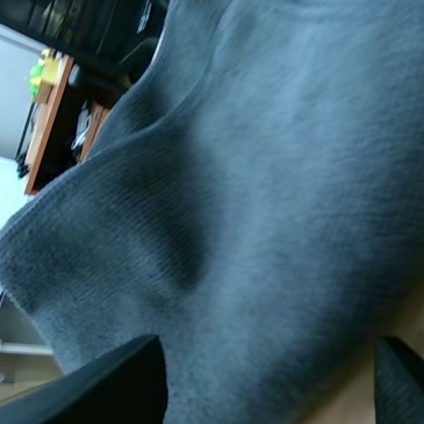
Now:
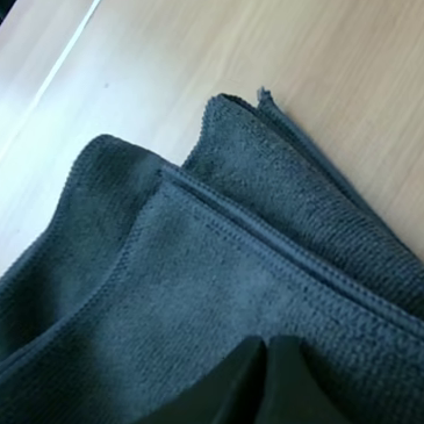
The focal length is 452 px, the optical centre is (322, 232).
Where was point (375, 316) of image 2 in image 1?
moved
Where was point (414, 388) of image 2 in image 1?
moved
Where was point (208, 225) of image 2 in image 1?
moved
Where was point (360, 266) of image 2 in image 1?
moved
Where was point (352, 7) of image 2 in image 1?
out of view
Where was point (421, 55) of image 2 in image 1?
out of view
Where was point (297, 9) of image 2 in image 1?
out of view
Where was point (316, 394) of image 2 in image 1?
on the gripper
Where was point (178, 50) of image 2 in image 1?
out of view
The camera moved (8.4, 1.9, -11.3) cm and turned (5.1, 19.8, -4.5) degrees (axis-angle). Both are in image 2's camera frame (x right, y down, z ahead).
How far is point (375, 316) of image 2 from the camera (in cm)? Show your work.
Same point in image 1: it moved, so can't triangulate
Depth ~ 11.7 cm
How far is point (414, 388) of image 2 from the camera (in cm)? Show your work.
Same point in image 1: it moved, so can't triangulate
Depth ~ 10.9 cm
